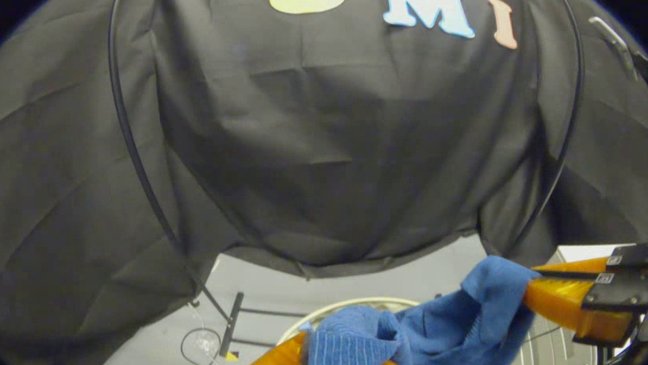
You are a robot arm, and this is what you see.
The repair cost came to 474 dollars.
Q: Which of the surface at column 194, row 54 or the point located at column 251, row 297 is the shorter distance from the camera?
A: The surface at column 194, row 54
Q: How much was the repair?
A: 474 dollars
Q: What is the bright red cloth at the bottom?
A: The cloth is blue, not red.
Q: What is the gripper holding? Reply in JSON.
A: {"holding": "blue cloth"}
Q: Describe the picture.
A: Orange gripper fingers hold a blue ribbed cloth below a large black fabric sheet with colourful letters at the top, with a pale surface and a round rim partly visible beneath.
